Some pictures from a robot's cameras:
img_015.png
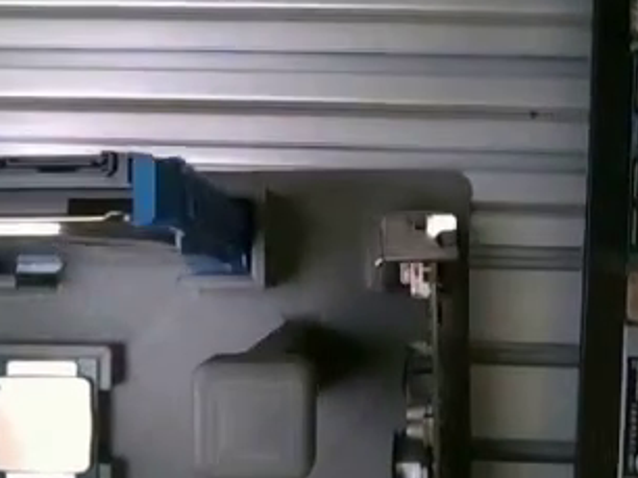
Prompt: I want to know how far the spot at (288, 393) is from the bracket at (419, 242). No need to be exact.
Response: About 5 centimeters.

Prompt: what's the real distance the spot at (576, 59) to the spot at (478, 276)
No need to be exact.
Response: About 10 centimeters.

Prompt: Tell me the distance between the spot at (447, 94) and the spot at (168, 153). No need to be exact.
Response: About 12 centimeters.

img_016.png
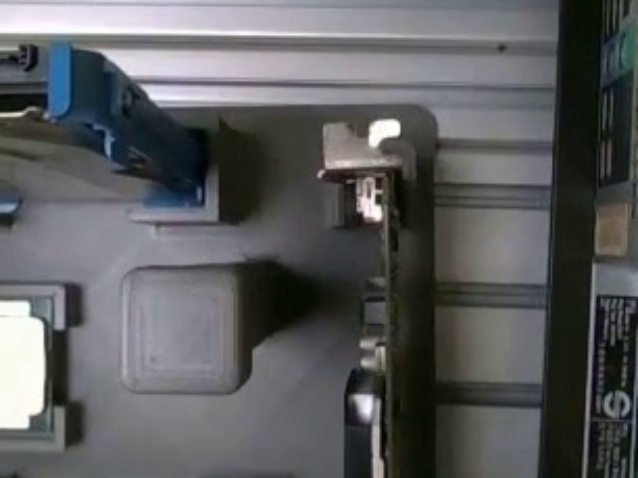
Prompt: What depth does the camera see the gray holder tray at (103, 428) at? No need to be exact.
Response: About 32 centimeters.

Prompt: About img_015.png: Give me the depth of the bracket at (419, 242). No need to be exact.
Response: About 21 centimeters.

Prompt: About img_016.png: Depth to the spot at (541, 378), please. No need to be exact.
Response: About 32 centimeters.

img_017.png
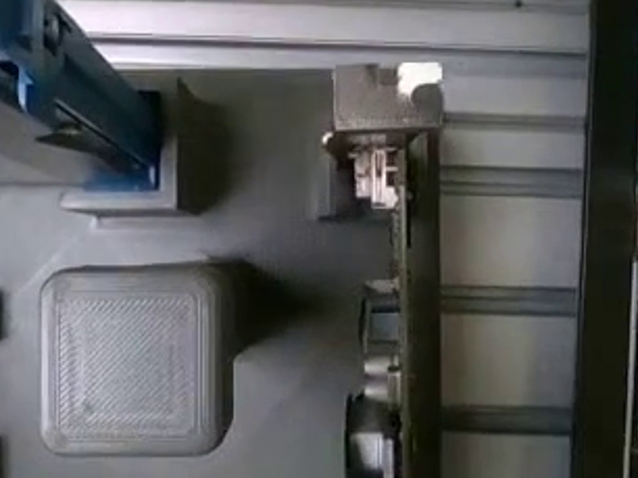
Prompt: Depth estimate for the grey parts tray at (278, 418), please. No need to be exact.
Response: About 26 centimeters.

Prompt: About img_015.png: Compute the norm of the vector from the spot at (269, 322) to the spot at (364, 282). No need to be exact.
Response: About 4 centimeters.

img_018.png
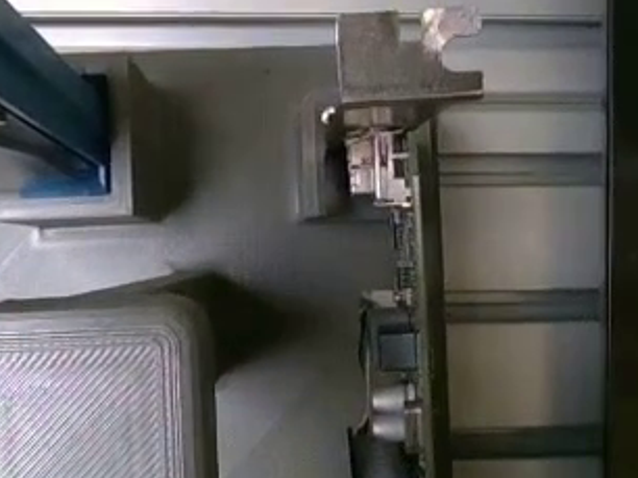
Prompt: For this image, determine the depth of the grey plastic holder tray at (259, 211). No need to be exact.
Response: About 23 centimeters.

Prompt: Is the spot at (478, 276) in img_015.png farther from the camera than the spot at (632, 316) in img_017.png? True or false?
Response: True.

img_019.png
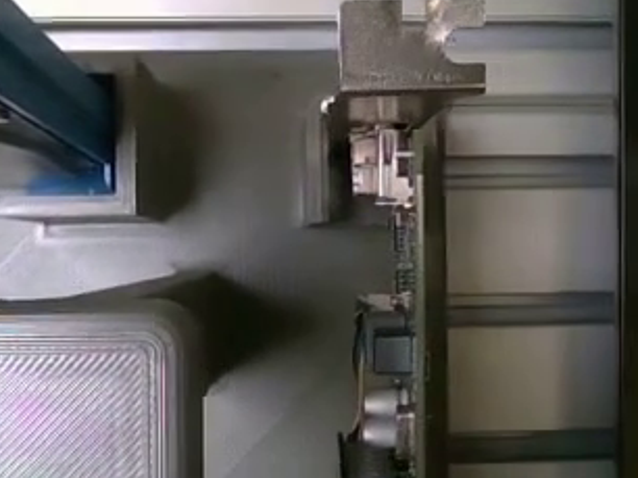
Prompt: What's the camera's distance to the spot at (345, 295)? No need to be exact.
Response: About 22 centimeters.

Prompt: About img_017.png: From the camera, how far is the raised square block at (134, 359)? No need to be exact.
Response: About 12 centimeters.

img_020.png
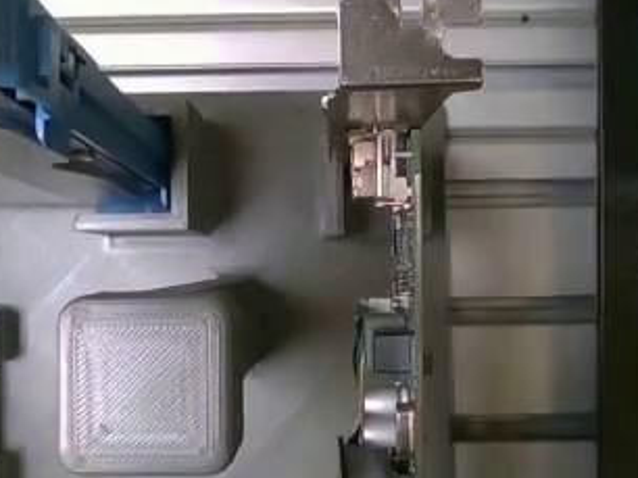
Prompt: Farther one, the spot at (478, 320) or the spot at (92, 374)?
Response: The spot at (478, 320).

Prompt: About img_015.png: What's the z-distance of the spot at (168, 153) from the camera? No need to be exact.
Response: About 35 centimeters.

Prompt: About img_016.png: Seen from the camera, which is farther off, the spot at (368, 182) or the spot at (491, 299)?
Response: The spot at (491, 299).

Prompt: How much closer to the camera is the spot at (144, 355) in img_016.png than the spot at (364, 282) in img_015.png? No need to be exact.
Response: 15 centimeters.

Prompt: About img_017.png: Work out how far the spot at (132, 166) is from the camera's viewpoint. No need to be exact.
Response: About 22 centimeters.

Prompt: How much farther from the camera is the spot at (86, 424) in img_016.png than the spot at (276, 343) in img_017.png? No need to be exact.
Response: 6 centimeters.

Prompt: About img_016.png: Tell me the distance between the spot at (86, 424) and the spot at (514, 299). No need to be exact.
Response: About 18 centimeters.

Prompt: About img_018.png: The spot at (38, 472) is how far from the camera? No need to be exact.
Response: About 8 centimeters.

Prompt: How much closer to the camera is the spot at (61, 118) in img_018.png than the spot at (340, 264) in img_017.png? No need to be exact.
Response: 11 centimeters.

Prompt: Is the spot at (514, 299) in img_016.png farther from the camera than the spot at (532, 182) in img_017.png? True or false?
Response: True.

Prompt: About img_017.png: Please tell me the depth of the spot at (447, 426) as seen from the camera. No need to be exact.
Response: About 27 centimeters.

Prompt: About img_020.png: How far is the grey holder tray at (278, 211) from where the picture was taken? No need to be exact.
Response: About 27 centimeters.

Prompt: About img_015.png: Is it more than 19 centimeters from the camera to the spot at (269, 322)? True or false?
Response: True.

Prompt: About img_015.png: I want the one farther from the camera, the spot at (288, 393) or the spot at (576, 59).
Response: The spot at (576, 59).

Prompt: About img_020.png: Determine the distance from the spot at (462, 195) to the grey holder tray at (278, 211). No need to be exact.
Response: About 6 centimeters.

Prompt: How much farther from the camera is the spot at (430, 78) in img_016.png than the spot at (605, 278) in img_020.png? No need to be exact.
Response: 7 centimeters.

